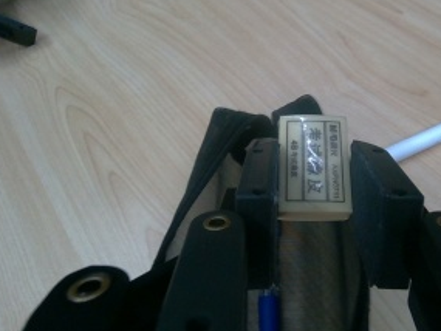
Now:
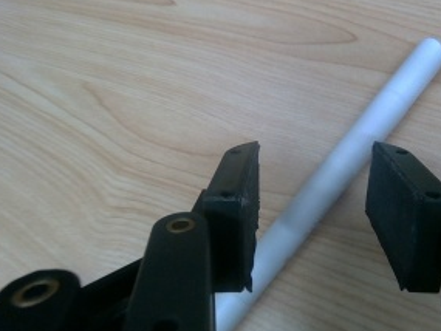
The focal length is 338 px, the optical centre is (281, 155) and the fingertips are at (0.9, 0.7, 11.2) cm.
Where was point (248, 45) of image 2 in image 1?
[440, 50]
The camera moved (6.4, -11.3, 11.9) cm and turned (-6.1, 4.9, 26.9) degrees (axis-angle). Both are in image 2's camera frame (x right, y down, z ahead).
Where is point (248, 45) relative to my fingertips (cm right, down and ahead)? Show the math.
Match in image 1: (440, 50)
Lens distortion: small
With the camera's turn undone = (440, 50) rotated by (6.1, -4.9, -26.9) degrees = (341, -42)
Parallax in x = 341 − 248 = 93 px
Pixels from centre = 341 − 281 = 60 px
Depth = (focal length × move right − pixels from centre × move ahead) / parallax = (338 × 6.4 − 60 × 11.9) / 93 = (2163.2 − 714) / 93 = 1449.2 / 93 = 15.6 cm
Right of the camera = (x − centre x) × depth / focal length = (248 − 281) × 15.6 / 338 = -1.5 cm
Down from the camera = (y − centre y) × depth / focal length = (45 − 155) × 15.6 / 338 = -5.1 cm
From the fingertips = (right, down, depth) − fingertips = (-1.5, -5.1, 15.6) − (0.9, 0.7, 11.2) = (-2.4, -5.8, 4.4) cm
Between the fingers? no
